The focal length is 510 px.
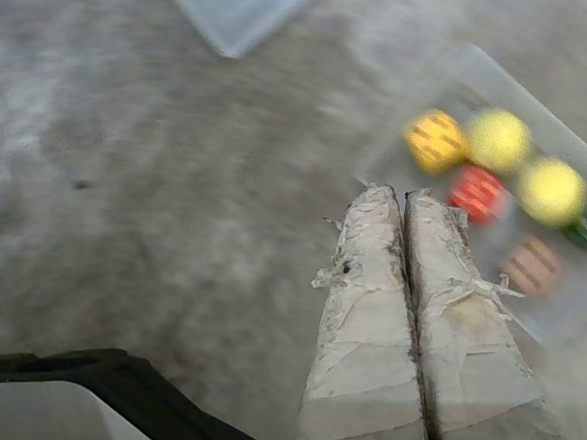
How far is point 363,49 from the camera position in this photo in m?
0.584

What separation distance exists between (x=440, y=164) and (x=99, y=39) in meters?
0.433

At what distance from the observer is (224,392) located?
0.592m

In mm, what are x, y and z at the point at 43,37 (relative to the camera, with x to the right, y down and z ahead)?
(-298, -220, 658)

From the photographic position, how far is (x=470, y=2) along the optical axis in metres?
0.564

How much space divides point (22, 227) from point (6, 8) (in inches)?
10.59

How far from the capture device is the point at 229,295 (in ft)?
1.959

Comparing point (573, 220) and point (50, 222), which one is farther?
point (50, 222)

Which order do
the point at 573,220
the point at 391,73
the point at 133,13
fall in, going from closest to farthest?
the point at 573,220, the point at 391,73, the point at 133,13

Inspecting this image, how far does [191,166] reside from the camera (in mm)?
614

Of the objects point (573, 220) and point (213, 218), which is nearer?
point (573, 220)

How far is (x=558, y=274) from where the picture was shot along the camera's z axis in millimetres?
519

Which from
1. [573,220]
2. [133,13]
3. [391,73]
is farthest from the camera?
[133,13]

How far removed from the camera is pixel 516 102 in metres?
0.493

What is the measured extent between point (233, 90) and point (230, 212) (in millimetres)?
143

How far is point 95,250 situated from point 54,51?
0.245 m

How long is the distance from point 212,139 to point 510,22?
367mm

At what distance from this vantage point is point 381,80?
0.578 metres

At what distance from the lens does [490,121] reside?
49.9cm

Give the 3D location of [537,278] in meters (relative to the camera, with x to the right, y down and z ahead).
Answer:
(0.246, 0.059, 0.484)

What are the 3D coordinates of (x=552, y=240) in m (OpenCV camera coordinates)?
(0.282, 0.022, 0.522)

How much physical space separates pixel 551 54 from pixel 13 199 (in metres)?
0.654

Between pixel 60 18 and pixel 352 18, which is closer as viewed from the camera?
pixel 352 18
